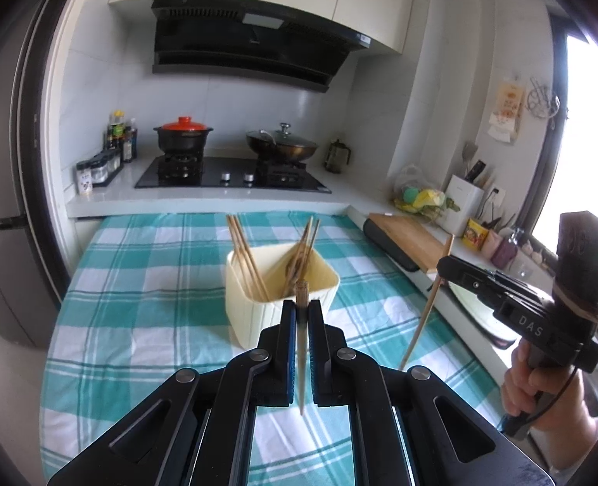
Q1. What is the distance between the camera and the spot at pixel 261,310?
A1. 30.6 centimeters

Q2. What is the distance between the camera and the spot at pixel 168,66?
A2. 72.1 centimeters

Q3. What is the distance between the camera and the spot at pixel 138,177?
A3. 72.4 centimeters

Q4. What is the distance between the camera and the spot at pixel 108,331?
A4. 29.9 centimeters

